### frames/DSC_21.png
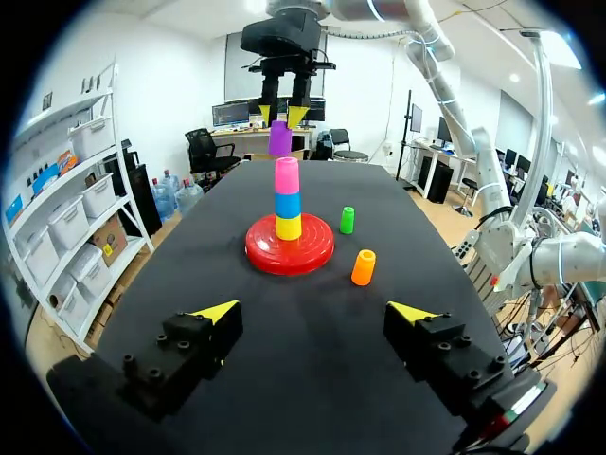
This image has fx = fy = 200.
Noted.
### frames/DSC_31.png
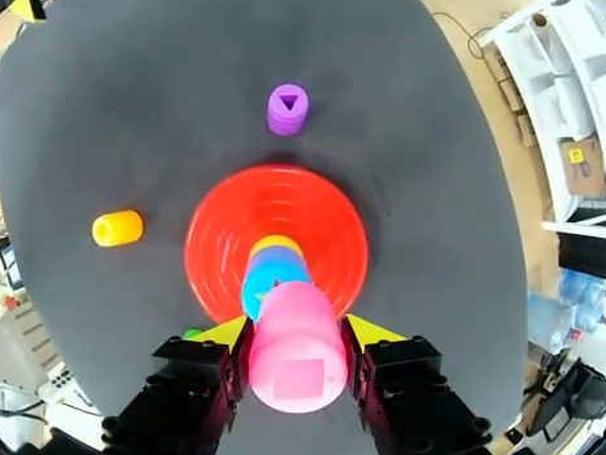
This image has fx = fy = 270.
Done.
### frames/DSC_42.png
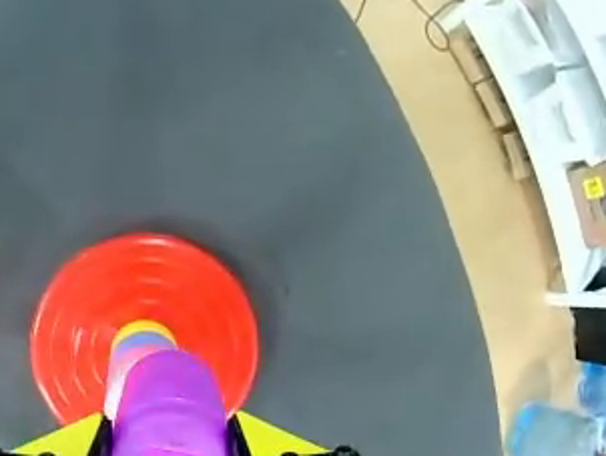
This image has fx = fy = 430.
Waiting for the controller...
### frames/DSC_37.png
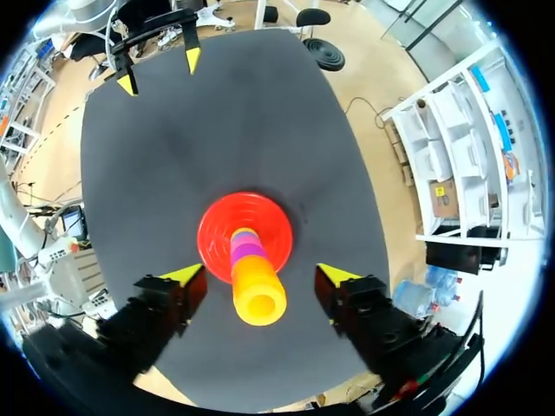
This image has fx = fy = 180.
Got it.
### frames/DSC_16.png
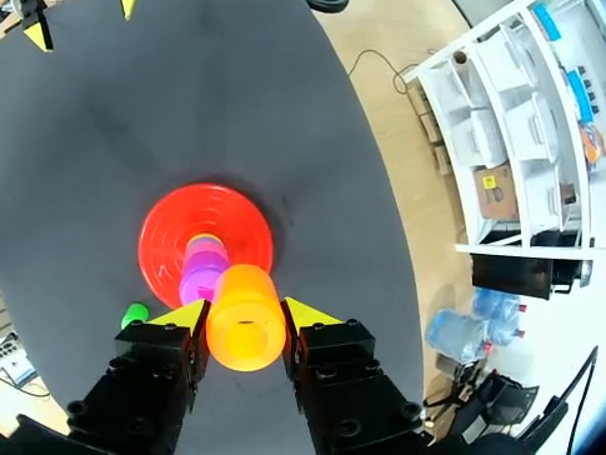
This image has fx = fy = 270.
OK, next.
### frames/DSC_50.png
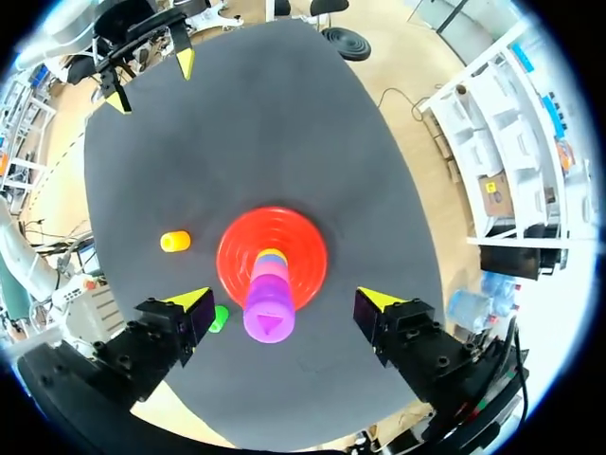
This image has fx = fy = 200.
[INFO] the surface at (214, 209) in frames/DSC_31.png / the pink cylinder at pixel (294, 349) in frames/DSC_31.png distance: 17 cm.
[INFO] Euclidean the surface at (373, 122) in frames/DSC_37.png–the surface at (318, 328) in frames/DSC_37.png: 146 cm.
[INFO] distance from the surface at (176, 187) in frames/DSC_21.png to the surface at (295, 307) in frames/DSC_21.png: 222 cm.
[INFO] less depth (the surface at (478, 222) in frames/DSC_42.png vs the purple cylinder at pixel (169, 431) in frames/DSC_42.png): The purple cylinder at pixel (169, 431) in frames/DSC_42.png.
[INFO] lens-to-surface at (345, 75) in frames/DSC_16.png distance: 39 cm.
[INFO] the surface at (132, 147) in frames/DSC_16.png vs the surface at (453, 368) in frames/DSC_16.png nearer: The surface at (132, 147) in frames/DSC_16.png.
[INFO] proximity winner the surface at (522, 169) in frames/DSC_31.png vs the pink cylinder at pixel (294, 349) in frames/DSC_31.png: The pink cylinder at pixel (294, 349) in frames/DSC_31.png.
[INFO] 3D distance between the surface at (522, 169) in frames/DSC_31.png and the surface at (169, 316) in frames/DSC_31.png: 153 cm.
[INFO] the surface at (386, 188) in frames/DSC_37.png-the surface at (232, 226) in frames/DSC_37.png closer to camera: The surface at (232, 226) in frames/DSC_37.png.
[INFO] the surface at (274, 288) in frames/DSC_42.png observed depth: 33 cm.
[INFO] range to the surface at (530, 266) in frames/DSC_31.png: 110 cm.
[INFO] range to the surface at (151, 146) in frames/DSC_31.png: 24 cm.
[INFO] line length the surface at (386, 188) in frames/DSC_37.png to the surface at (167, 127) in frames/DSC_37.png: 139 cm.
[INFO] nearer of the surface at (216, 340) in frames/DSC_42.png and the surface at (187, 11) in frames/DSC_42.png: The surface at (216, 340) in frames/DSC_42.png.
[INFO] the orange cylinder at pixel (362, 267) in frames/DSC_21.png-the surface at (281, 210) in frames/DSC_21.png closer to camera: The orange cylinder at pixel (362, 267) in frames/DSC_21.png.
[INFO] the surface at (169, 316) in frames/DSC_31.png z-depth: 25 cm.
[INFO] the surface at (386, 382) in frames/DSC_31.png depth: 7 cm.
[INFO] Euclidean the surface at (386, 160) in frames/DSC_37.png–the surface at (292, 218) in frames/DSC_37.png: 126 cm.
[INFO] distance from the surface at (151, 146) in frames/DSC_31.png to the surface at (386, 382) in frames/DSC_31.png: 28 cm.
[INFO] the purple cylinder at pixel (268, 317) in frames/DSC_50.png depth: 11 cm.
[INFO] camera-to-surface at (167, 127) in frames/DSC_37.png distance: 32 cm.
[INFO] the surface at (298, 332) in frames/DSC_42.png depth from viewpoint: 34 cm.
